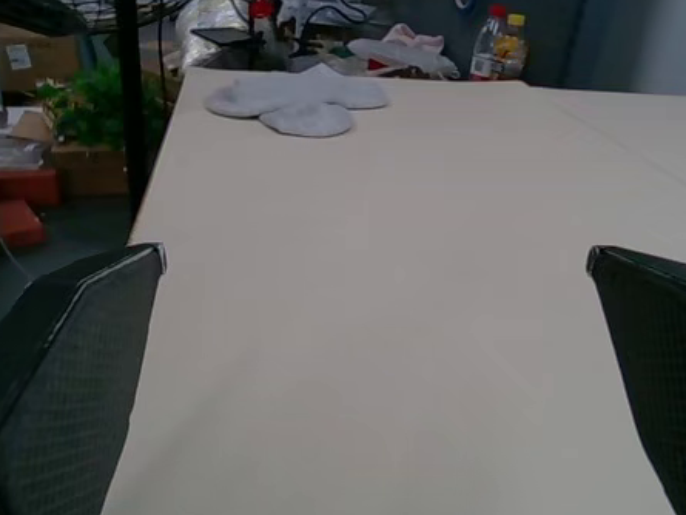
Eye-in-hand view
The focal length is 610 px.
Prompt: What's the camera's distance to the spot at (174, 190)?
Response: 15.0 inches.

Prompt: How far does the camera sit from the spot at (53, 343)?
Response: 2.6 inches.

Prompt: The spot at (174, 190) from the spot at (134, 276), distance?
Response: 12.0 inches.

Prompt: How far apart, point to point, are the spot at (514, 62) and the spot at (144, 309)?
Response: 45.0 inches.

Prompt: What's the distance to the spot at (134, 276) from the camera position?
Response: 3.6 inches.

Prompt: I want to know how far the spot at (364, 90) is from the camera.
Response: 24.3 inches.

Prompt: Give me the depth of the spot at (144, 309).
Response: 3.7 inches.

